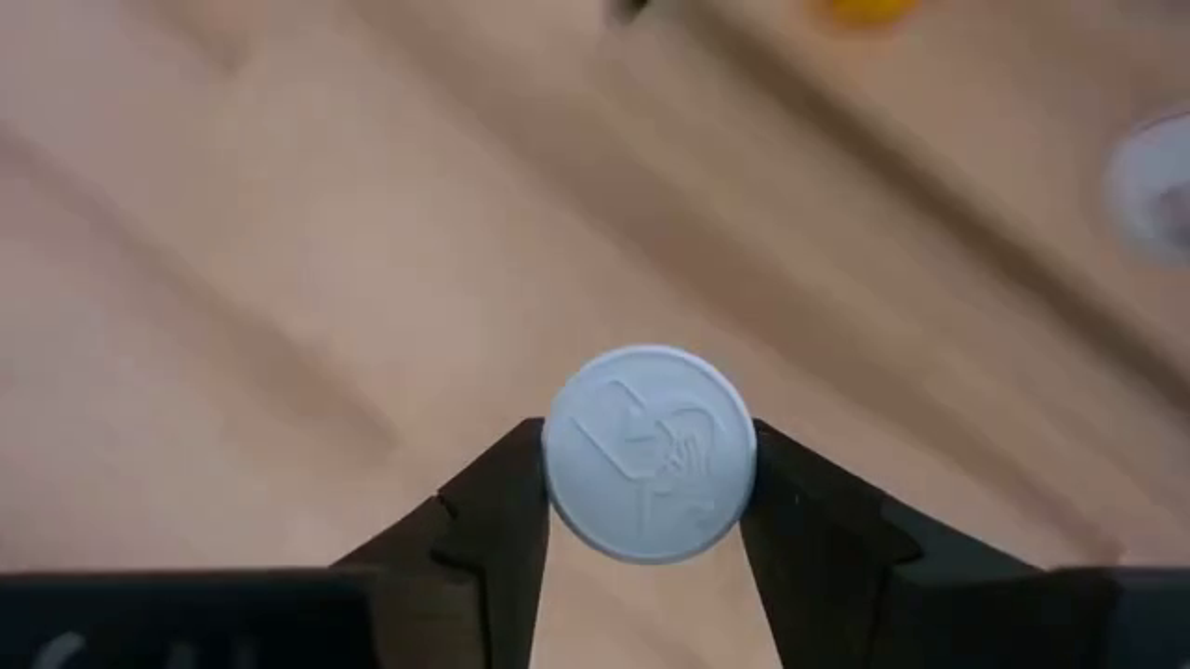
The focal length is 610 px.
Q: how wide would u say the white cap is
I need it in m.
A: 0.032
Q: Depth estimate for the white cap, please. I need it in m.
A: 0.089
